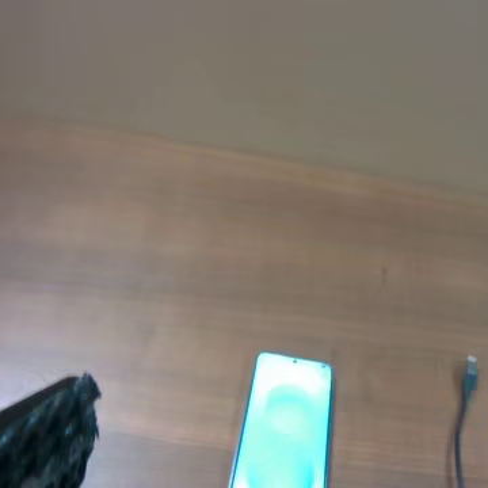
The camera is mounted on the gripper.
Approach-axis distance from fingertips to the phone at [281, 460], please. The axial distance from the jaws to the phone at [281, 460] is 6.1 inches.
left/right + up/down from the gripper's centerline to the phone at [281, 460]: The planar move that aligns the end effector with the phone at [281, 460] is 0.7 inches left and 8.7 inches down.
